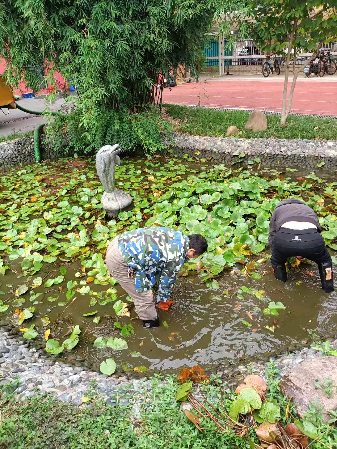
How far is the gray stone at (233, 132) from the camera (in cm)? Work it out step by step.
Edge pixels: (225, 132), (240, 132)
Actual span ≈ 31.3 cm
Apparent span = 240 - 225 = 15 px
Focal length ≈ 320 px
Depth = focal length * actual span / apparent span = 320 * 31.3 / 15 = 667.7 cm
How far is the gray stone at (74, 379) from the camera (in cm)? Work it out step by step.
Edge pixels: (67, 378), (82, 378)
Actual span ≈ 10.5 cm
Apparent span = 82 - 67 = 15 px
Depth = focal length * actual span / apparent span = 320 * 10.5 / 15 = 224.0 cm
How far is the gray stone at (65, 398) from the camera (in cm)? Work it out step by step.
Edge pixels: (57, 397), (71, 399)
Actual span ≈ 9.7 cm
Apparent span = sqrt((71 - 57)^2 + (399 - 397)^2) = 14 px
Depth = focal length * actual span / apparent span = 320 * 9.7 / 14 = 221.7 cm
